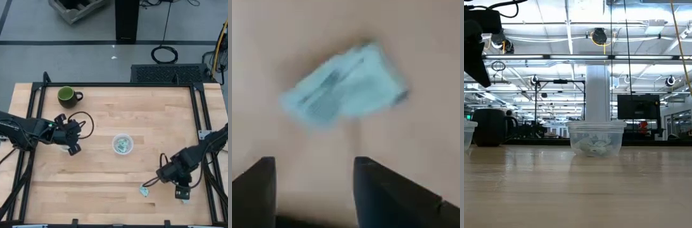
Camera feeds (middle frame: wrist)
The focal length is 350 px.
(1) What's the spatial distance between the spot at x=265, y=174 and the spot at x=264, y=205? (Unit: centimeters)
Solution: 1.1 cm
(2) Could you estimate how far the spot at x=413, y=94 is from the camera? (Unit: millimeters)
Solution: 165 mm
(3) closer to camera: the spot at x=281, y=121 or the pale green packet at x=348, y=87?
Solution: the pale green packet at x=348, y=87
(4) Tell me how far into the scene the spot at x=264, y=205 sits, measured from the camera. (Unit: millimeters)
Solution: 78 mm
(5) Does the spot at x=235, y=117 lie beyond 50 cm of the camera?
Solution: no
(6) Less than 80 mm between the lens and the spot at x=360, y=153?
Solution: no
